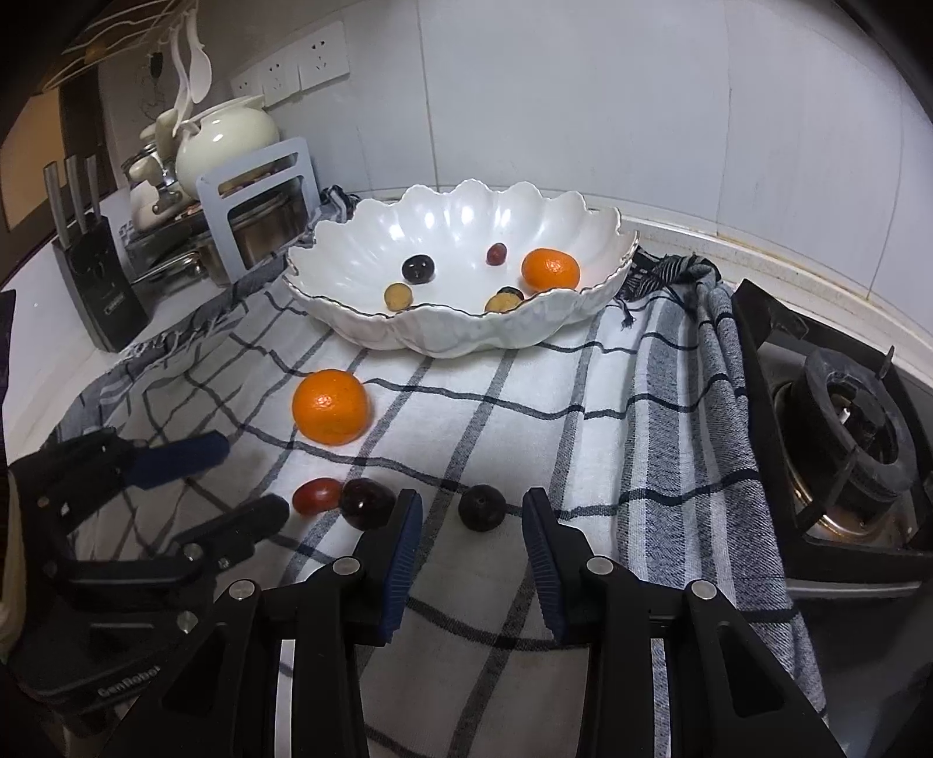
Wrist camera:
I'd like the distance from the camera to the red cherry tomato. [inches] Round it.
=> About 6 in
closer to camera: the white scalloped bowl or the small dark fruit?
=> The small dark fruit
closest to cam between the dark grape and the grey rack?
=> The dark grape
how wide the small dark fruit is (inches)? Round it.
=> About 1 in
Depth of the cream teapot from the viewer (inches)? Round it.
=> About 11 in
